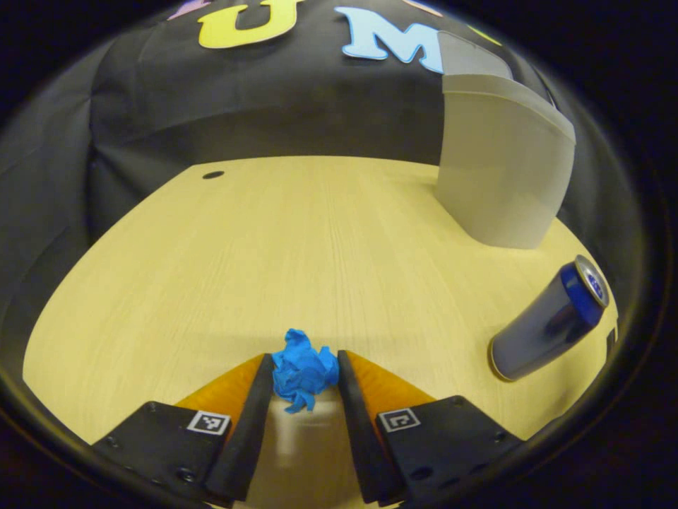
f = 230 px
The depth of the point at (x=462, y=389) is 0.138m.
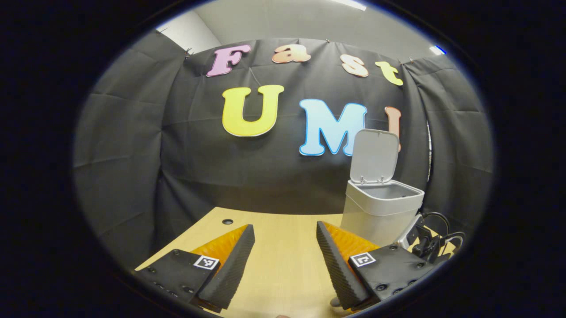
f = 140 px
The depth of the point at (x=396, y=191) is 0.424m.
